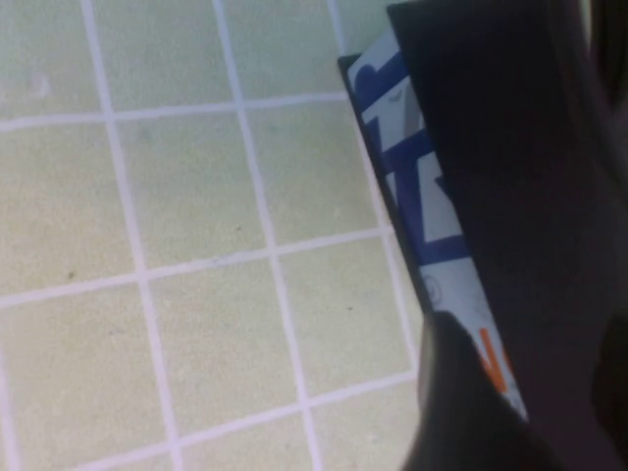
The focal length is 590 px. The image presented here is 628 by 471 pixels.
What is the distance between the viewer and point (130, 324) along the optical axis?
0.167 metres

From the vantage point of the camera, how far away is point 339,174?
19.5cm

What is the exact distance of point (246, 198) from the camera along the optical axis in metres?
0.184

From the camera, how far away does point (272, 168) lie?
18.8cm

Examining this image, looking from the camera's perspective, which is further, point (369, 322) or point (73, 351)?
point (369, 322)

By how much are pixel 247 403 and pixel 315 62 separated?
11.2 centimetres

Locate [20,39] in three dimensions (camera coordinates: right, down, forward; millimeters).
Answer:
(-83, -59, 170)

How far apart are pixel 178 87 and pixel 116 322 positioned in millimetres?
73

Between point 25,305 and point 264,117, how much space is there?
8.9 cm

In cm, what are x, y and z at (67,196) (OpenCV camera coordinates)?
(-6.8, -1.4, 16.7)

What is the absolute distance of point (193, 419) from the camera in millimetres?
169

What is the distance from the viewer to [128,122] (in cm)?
17.5

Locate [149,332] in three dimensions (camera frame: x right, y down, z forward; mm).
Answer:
(-46, 24, 168)

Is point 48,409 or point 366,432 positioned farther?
point 366,432

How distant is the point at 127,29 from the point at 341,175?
0.259 ft

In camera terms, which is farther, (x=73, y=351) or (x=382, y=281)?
(x=382, y=281)

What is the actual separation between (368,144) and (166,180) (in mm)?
68

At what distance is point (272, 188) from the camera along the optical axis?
0.613 ft

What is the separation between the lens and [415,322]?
0.646 feet

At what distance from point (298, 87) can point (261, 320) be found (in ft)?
0.252

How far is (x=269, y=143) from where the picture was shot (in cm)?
18.9
